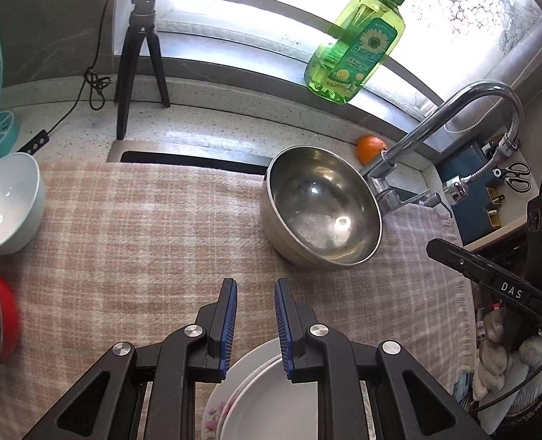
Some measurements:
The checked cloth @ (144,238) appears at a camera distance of 22 centimeters.
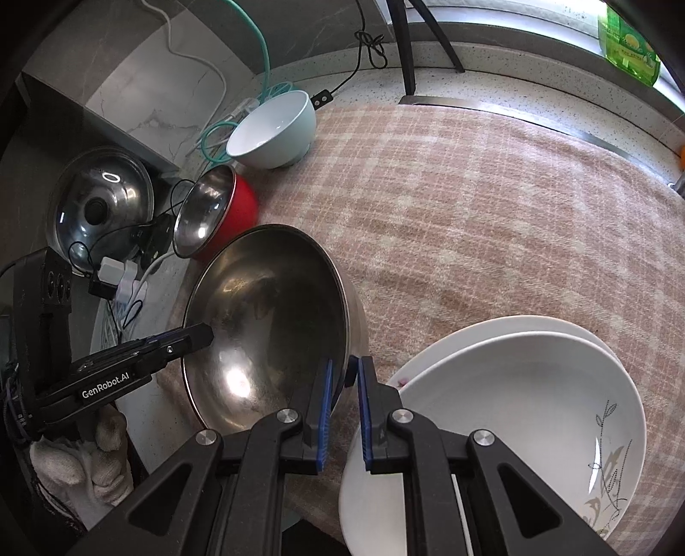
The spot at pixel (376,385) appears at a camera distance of 10 centimeters.
